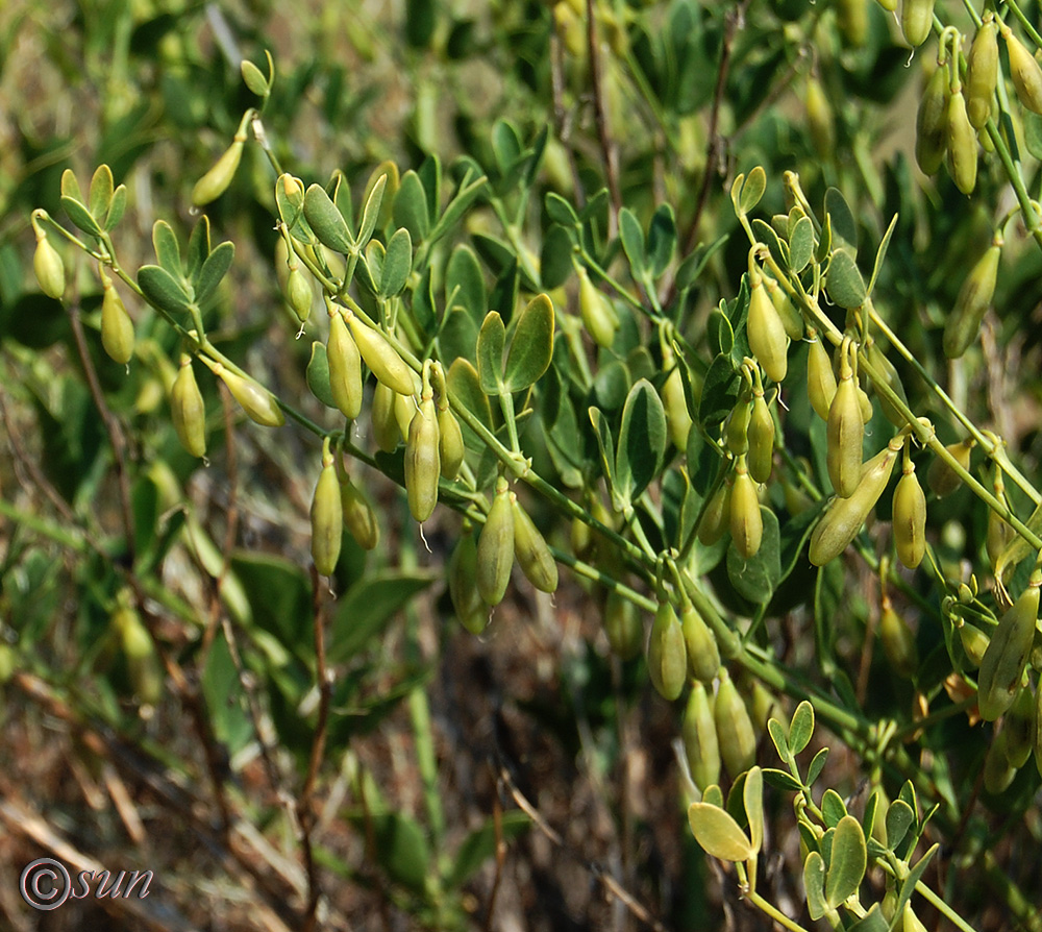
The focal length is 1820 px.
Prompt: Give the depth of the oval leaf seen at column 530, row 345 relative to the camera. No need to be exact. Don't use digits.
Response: thirty-eight centimetres

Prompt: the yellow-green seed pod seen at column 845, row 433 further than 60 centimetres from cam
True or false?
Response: false

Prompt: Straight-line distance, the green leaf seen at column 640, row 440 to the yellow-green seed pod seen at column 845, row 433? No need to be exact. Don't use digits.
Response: six centimetres

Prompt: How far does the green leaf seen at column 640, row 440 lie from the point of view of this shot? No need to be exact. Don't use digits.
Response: thirty-nine centimetres

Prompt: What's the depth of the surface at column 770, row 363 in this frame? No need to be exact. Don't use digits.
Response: thirty-four centimetres

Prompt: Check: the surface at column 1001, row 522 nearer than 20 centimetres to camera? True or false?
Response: false

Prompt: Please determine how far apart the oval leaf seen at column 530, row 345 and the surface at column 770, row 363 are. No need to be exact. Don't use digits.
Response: six centimetres

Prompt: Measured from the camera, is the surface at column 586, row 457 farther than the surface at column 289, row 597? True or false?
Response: false

